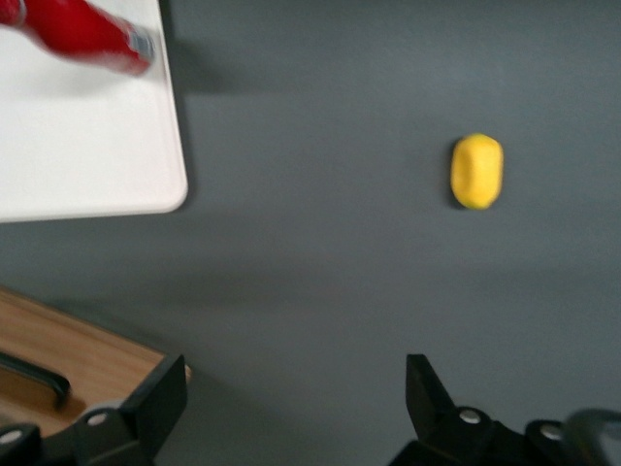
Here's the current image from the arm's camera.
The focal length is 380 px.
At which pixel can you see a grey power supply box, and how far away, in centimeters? I can't find the grey power supply box in this picture.
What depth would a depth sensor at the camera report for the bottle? 28.2 cm.
